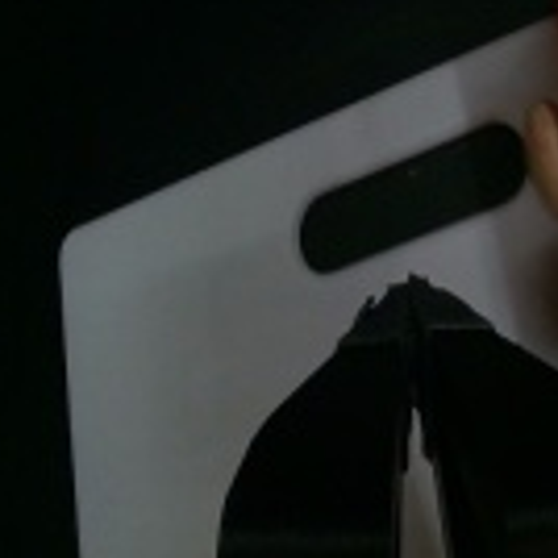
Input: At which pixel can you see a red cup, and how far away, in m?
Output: No red cup visible.
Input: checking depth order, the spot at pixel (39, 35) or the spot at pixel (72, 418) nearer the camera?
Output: The spot at pixel (72, 418).
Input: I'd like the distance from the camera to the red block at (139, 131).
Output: Not found.
